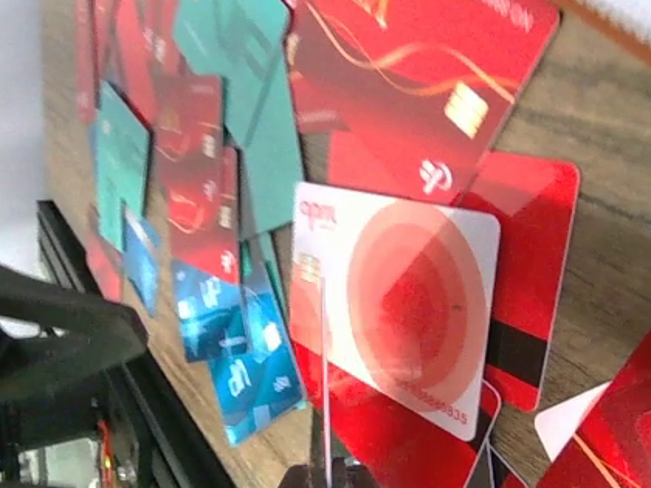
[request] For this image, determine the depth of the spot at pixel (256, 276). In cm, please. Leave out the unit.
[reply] 22.9
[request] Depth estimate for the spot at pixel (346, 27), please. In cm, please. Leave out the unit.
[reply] 17.4
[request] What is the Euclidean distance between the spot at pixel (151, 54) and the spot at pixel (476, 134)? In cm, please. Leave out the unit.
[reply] 22.4
